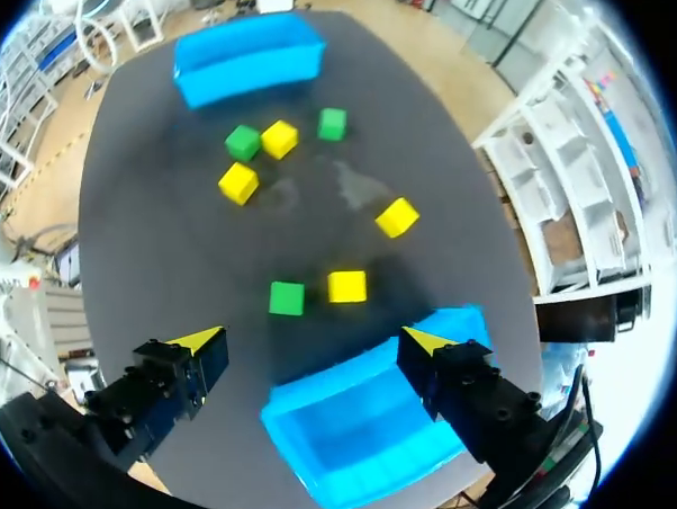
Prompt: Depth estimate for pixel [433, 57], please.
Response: 58.5 in

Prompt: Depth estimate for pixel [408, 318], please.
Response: 10.1 in

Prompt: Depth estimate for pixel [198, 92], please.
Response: 9.5 in

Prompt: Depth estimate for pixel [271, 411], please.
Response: 6.0 in

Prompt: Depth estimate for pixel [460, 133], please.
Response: 13.2 in

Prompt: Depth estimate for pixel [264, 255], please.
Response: 9.8 in

